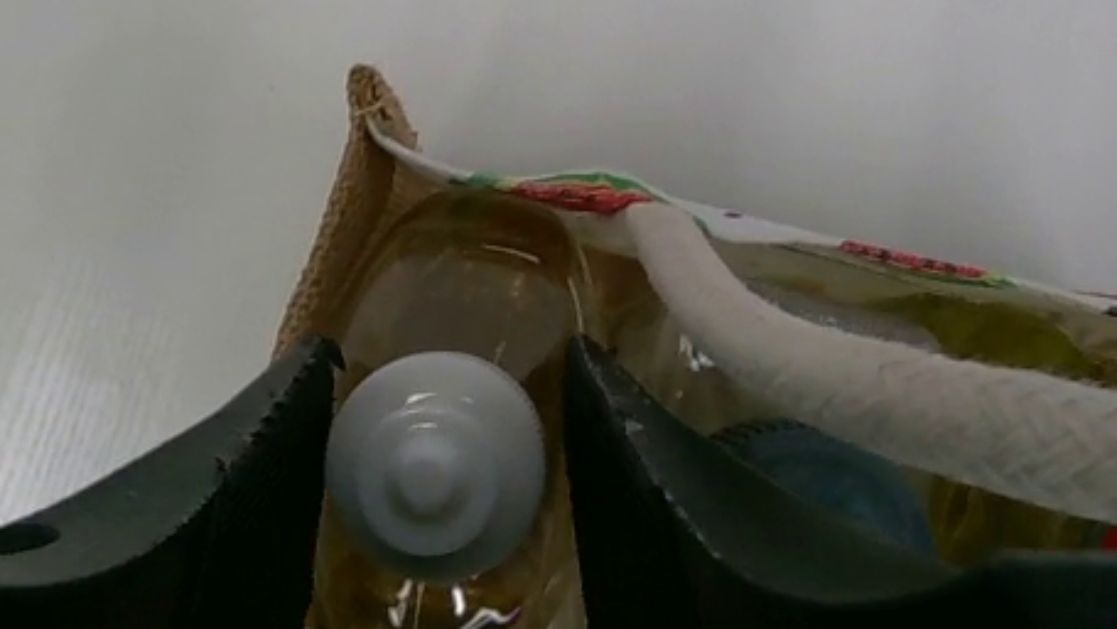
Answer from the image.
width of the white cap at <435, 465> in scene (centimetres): 3
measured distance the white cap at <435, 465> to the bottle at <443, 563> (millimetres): 14
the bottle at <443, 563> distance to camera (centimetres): 13
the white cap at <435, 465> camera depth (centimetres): 13
